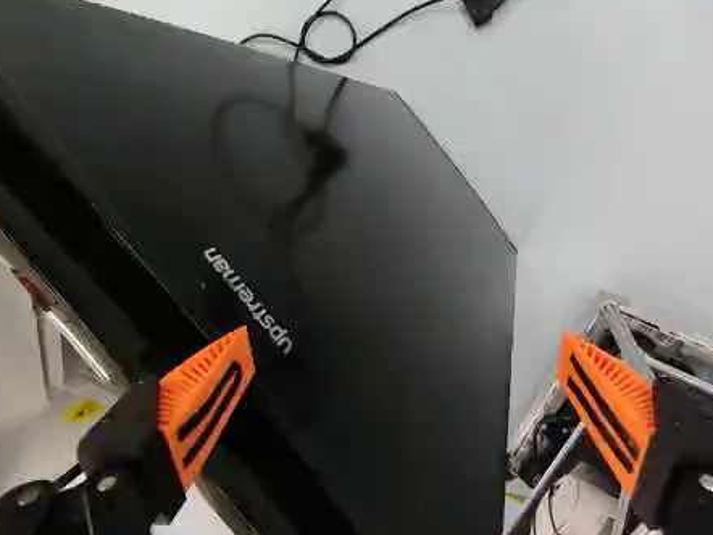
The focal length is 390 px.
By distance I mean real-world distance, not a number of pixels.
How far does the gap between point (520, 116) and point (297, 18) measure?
1.841 feet

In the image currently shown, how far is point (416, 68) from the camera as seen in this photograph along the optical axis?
82.9cm

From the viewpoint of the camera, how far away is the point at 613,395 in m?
0.125

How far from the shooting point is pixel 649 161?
2.306 feet

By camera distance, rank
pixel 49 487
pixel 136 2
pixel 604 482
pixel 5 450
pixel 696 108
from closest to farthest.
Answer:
1. pixel 49 487
2. pixel 5 450
3. pixel 604 482
4. pixel 696 108
5. pixel 136 2

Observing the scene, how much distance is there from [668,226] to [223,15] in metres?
1.133

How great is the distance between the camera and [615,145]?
0.719 meters

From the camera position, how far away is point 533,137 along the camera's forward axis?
0.774 metres

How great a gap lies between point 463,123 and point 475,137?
0.040 m

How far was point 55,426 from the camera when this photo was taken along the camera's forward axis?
476 mm

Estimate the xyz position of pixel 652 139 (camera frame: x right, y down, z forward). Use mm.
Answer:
(587, -255, 690)

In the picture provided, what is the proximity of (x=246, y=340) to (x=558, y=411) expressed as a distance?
891mm

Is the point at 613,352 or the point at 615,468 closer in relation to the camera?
the point at 615,468

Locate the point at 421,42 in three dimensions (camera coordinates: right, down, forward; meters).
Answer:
(0.142, -0.488, 0.810)

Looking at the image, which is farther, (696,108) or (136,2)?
(136,2)

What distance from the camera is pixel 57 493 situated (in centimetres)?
11.6

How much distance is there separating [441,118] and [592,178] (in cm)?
35.0

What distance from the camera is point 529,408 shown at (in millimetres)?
965

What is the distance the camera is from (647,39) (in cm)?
65.1

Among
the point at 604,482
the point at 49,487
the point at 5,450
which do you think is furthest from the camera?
the point at 604,482

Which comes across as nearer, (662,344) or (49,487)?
(49,487)

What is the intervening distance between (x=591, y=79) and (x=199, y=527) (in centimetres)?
210.7

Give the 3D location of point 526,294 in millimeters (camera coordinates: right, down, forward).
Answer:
(405, 63, 878)
